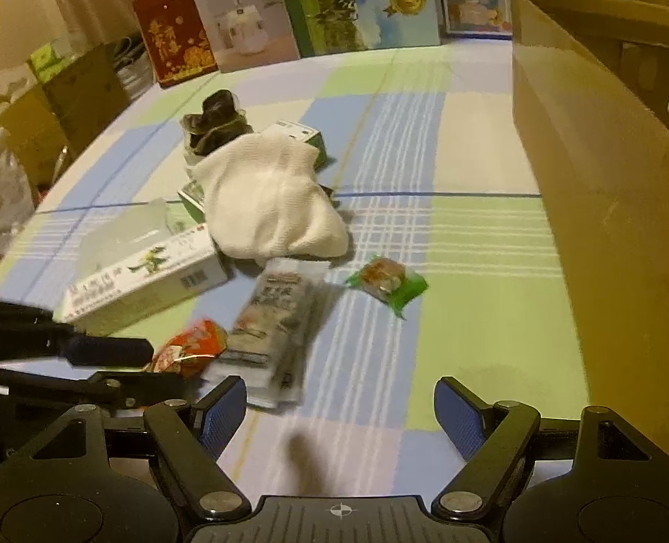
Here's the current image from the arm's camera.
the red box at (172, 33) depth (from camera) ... 52.6 centimetres
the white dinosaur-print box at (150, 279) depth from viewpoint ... 24.9 centimetres
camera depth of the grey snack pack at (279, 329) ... 20.4 centimetres
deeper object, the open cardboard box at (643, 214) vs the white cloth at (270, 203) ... The white cloth
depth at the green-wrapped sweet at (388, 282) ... 22.3 centimetres
